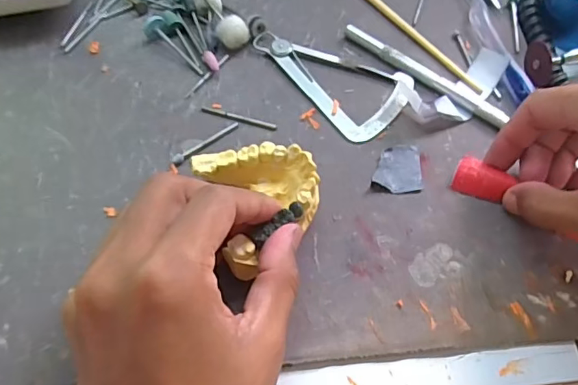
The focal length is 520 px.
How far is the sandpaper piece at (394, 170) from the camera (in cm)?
27.8
